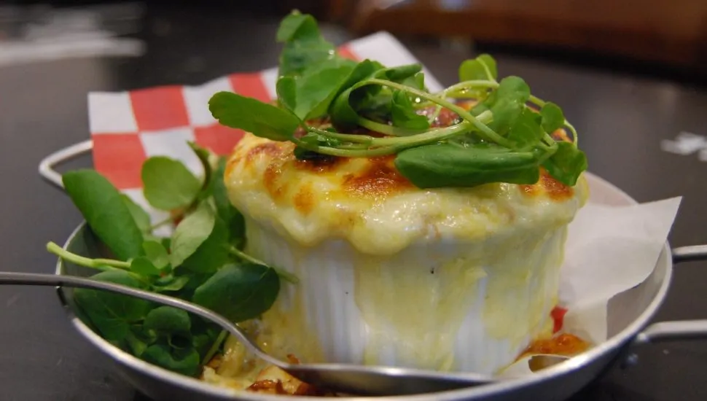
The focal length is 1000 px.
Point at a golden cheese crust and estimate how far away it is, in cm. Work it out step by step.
Position in the image: (379, 200)
Opposite edges: (227, 186), (571, 215)
Size in the image = √((571 − 227)² + (215 − 186)²) = 345 px
True size ≈ 8.5 cm
Depth = focal length × true size ÷ size in the image = 1000 × 8.5 ÷ 345 = 24.6 cm
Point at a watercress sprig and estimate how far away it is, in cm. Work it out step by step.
Position in the image: (404, 119)
Opposite edges: (218, 92), (585, 157)
Size in the image = √((585 − 218)² + (157 − 92)²) = 373 px
True size ≈ 9.5 cm
Depth = focal length × true size ÷ size in the image = 1000 × 9.5 ÷ 373 = 25.5 cm
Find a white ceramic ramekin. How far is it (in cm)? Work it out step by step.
Position in the image: (415, 299)
Opposite edges: (264, 316), (557, 294)
Size in the image = √((557 − 264)² + (316 − 294)²) = 294 px
True size ≈ 7.5 cm
Depth = focal length × true size ÷ size in the image = 1000 × 7.5 ÷ 294 = 25.5 cm
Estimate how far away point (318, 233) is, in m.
0.244
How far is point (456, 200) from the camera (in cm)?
24.2
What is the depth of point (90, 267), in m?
0.270
